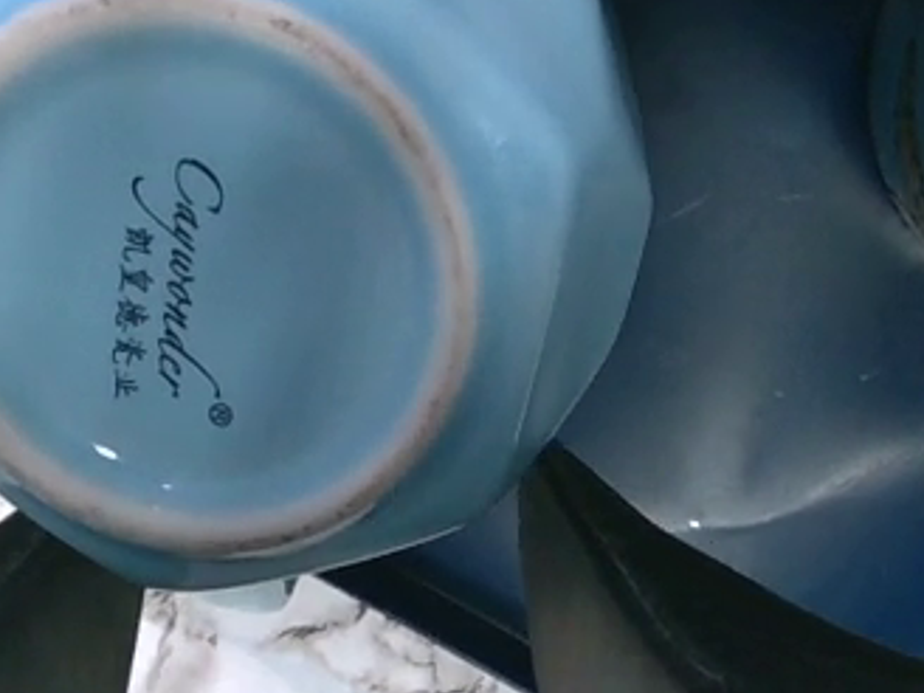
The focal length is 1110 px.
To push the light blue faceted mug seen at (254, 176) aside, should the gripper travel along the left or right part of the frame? Left
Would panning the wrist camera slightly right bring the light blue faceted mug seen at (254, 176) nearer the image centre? No
